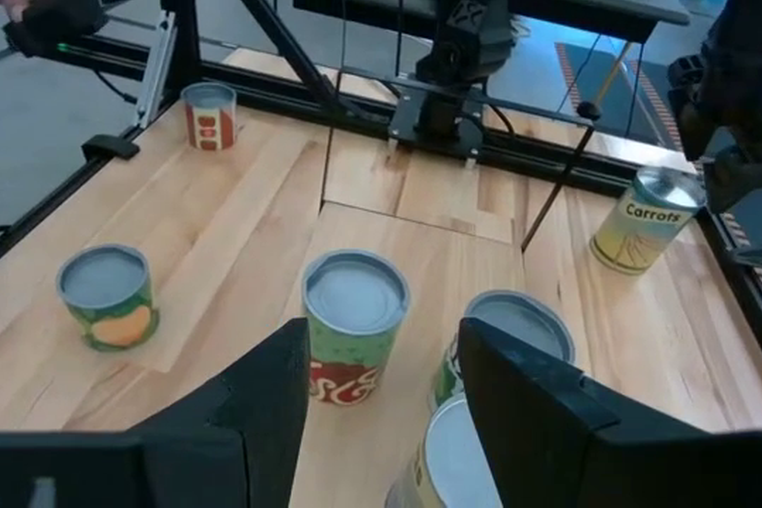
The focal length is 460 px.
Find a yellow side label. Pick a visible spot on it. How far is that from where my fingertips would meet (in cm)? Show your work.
Where the fingertips would meet: pixel (392, 333), depth: about 10.9 cm
Yellow side label: pixel (641, 218), depth: about 46.9 cm
Ahead = object depth - fingertip depth = 46.9 - 10.9 = 36.0 cm
Right of the fingertips: about 29.2 cm
Down from the fingertips: about -5.7 cm
Straight-line distance = sqrt(ahead^2 + right^2 + down^2) = sqrt(36.0^2 + 29.2^2 + (-5.7)^2) = 46.7 cm
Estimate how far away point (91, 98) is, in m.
2.106
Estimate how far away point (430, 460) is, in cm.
19.8
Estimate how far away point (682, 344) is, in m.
0.448
